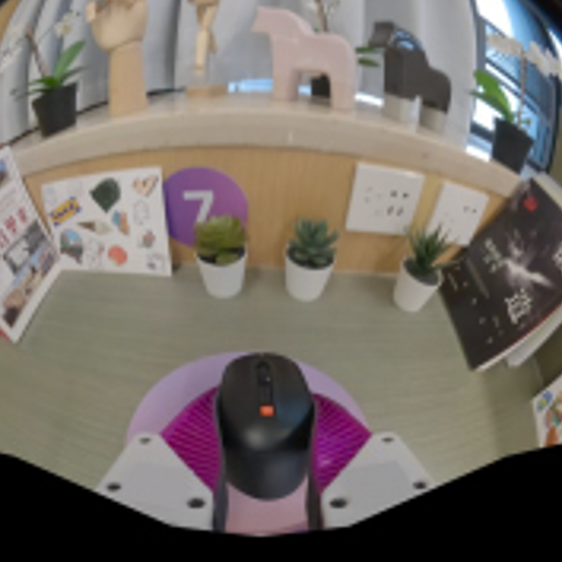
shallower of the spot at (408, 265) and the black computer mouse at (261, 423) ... black computer mouse at (261, 423)
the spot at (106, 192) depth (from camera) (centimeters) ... 29
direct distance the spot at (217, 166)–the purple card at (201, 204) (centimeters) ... 6
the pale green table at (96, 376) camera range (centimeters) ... 25
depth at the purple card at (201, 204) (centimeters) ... 32
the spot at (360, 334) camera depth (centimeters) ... 32
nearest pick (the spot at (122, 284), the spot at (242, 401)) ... spot at (242, 401)
